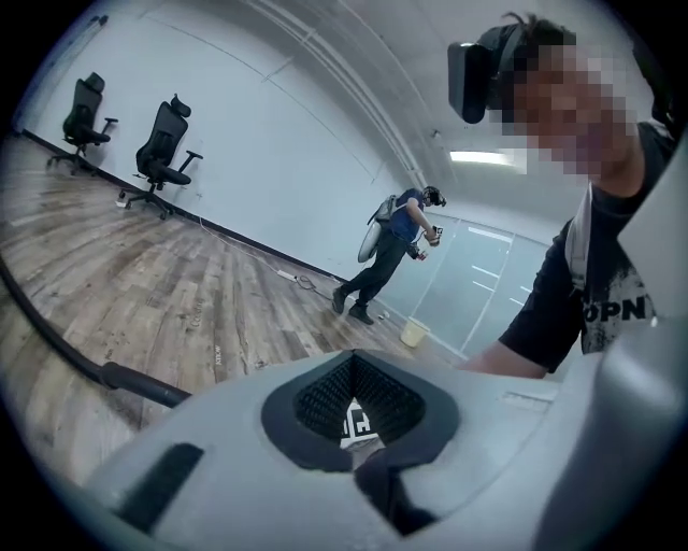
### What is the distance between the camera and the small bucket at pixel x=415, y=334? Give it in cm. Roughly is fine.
Approximately 158 cm.

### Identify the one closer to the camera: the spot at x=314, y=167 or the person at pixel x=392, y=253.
The person at pixel x=392, y=253, by the look of it.

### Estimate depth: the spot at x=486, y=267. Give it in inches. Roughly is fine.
About 91 in.

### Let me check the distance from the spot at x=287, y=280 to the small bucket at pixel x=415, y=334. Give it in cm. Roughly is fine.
Somewhere around 144 cm.

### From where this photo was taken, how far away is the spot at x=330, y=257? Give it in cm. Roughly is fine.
It's about 303 cm away.

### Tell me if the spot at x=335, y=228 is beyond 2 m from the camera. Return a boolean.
true

